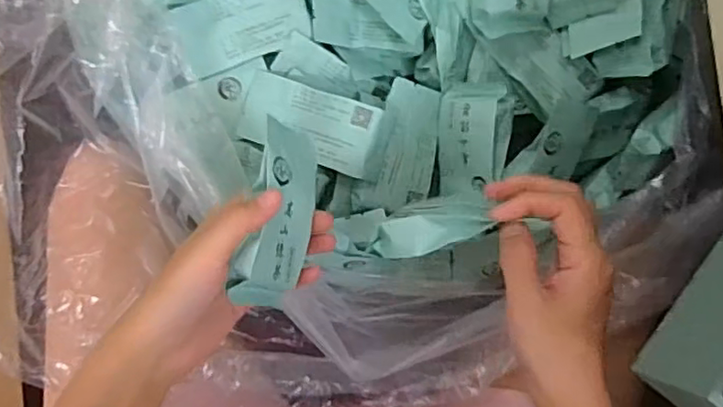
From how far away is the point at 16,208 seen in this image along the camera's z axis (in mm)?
476

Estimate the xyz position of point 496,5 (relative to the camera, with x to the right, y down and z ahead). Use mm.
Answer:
(102, -149, 467)

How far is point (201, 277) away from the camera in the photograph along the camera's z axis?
0.346m

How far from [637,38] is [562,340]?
0.859ft

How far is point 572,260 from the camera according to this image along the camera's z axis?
340mm

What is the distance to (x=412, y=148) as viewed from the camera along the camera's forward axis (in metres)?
0.506

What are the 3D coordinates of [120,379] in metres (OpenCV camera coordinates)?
(-0.131, 0.096, 0.338)

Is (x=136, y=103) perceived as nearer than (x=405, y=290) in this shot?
Yes

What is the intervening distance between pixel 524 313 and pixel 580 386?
0.161ft

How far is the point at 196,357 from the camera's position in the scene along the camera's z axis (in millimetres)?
372

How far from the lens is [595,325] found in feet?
1.117

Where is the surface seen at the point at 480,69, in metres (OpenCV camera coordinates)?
(0.099, -0.112, 0.518)

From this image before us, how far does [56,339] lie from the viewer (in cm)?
46.2

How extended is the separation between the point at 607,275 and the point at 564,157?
164 mm

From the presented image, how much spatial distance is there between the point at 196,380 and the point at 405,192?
0.698 feet

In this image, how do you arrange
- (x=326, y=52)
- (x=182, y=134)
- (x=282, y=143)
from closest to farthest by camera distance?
1. (x=282, y=143)
2. (x=182, y=134)
3. (x=326, y=52)

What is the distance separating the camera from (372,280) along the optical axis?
49.9 centimetres

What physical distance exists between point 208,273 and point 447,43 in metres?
0.278

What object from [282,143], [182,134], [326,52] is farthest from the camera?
[326,52]

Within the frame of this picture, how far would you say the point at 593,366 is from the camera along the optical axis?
0.339m

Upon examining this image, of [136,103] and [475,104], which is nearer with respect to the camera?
[136,103]

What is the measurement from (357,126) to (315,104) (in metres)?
0.037
